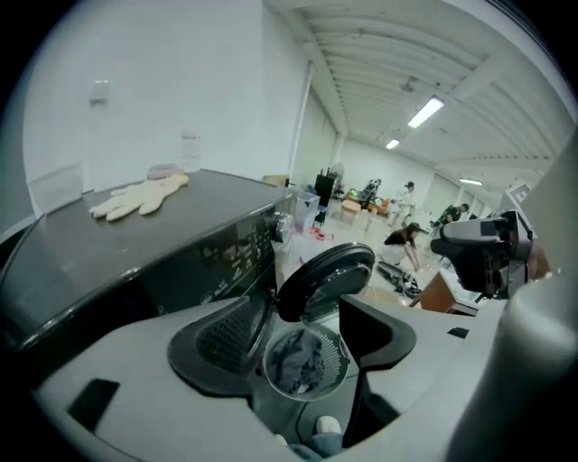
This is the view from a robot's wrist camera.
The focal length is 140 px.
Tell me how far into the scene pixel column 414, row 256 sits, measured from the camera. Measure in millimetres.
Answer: 1768 millimetres
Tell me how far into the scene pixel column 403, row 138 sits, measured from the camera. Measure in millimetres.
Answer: 2917 millimetres
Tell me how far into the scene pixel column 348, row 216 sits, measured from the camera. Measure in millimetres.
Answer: 3453 millimetres
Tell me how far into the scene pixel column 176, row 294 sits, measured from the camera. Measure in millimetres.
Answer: 98 millimetres
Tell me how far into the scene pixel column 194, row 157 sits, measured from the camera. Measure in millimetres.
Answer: 402 millimetres
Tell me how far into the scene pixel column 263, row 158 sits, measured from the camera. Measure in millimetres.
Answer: 1322 millimetres
